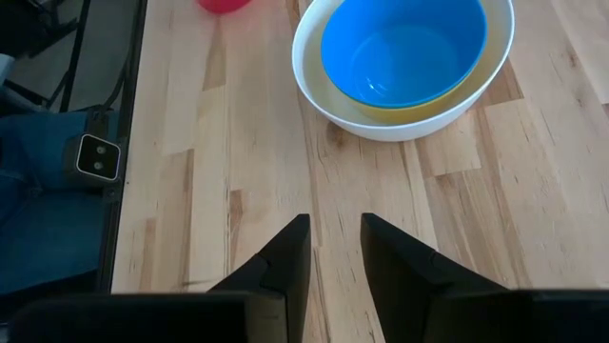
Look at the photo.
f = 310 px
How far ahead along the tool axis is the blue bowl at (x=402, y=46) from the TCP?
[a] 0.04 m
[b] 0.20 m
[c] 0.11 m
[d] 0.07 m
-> [b] 0.20 m
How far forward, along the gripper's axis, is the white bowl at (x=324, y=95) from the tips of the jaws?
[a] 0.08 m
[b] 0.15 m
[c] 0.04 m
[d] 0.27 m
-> [b] 0.15 m
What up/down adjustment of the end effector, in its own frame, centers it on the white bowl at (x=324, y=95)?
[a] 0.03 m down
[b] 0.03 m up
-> [b] 0.03 m up
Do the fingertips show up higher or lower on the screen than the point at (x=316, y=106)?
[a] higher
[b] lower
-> [b] lower
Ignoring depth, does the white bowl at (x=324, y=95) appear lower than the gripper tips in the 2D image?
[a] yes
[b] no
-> [b] no
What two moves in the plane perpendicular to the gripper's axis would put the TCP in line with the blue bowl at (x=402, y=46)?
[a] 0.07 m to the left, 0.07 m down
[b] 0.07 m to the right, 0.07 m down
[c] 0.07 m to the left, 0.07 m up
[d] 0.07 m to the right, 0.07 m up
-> [d] 0.07 m to the right, 0.07 m up
